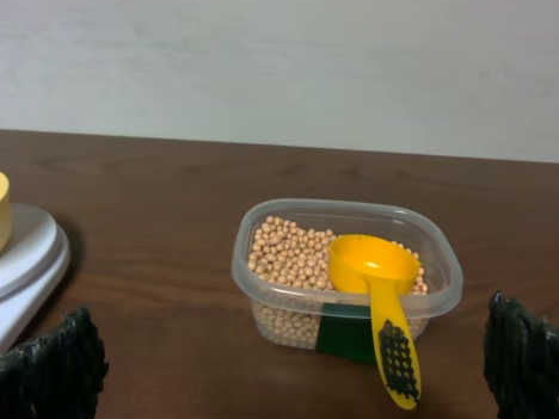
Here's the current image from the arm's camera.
Prompt: Distance of the point at (206, 207) from the lens in centimetres? Number only.
Response: 45.6

Prompt: Depth to the point at (464, 371), please. Give it in centimetres. Number only.
Response: 28.6

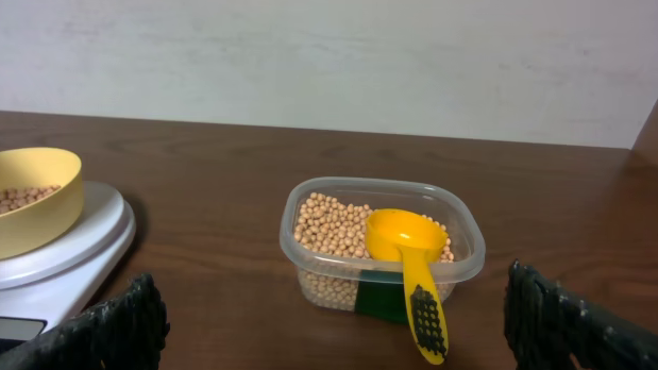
Prompt: Distance of the point at (640, 226) from the lens in centimetres? Number only.
Response: 43.5

Prompt: Depth to the point at (562, 81), please. Give it in centimetres. Number only.
Response: 58.6

